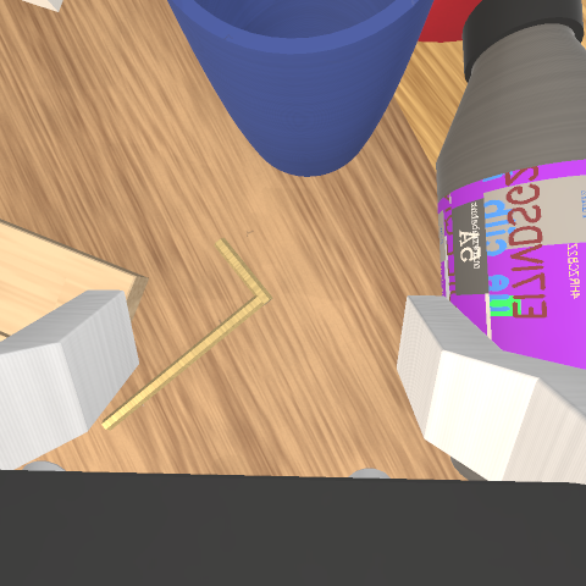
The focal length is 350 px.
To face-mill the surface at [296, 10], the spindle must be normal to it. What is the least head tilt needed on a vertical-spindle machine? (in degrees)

83

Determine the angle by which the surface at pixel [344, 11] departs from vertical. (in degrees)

6

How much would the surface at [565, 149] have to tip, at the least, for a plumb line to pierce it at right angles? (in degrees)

13

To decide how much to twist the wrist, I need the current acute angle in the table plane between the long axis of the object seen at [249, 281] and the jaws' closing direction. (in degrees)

40

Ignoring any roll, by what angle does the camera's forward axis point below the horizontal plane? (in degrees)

85

